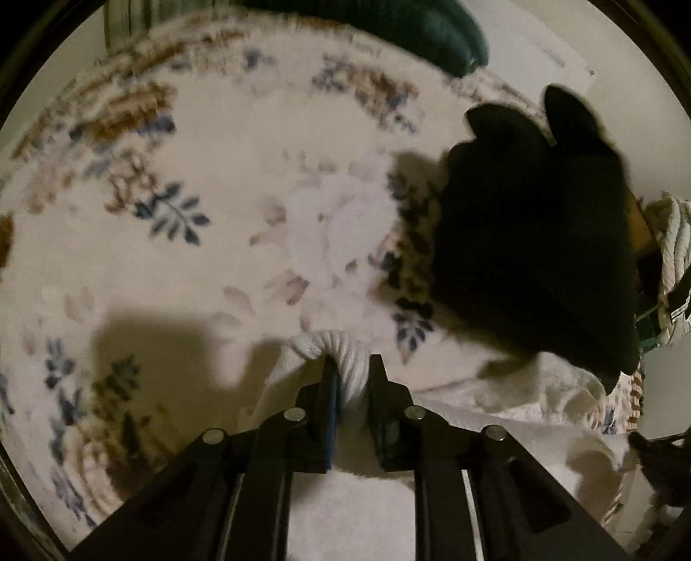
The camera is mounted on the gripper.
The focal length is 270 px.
the surface at (x=283, y=322) distance from lens - 17.8 centimeters
white garment (x, y) - (x=496, y=414)
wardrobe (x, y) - not visible
camera-nearest of the surface at (x=438, y=234) and the black garment - the black garment
the surface at (x=178, y=475) depth from viewpoint - 4.4 centimeters
